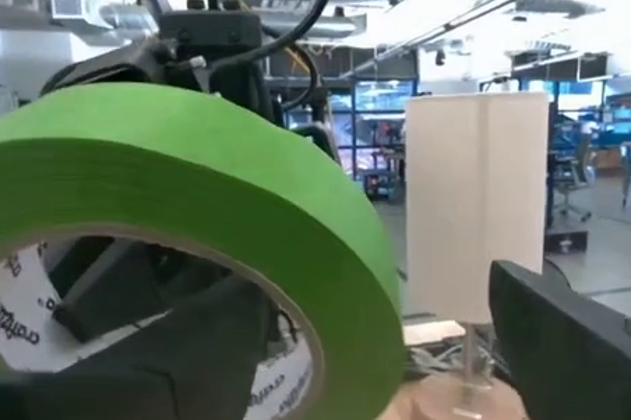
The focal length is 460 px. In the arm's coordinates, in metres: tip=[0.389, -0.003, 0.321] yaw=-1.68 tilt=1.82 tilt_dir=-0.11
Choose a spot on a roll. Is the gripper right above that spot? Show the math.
Roll: pixel (176, 187)
Spot straight below the gripper: (383, 365)
Error right in the image ≈ -0.038 m
Error up in the image ≈ -0.027 m (as if seen from straight overhead; perspective puts the point's pixel above the landing spot)
Image right, in the arm's axes = (cos(yaw), sin(yaw)) = (cos(-1.68), sin(-1.68)) = (-0.109, -0.994)
Image up, in the arm's axes = (-sin(yaw), cos(yaw)) = (0.994, -0.109)
Move = error right × image right + error up × image up = -0.038 × (-0.109, -0.994) + (-0.027) × (0.994, -0.109) = (-0.023, 0.041) m
Goal = tip + move = (0.389, -0.003) + (-0.023, 0.041) = (0.366, 0.038) m
Length of the move = √((-0.023)² + 0.041²) = 0.047 m
Lined up (within 0.02 m)? 0.047 ≥ 0.02, so no
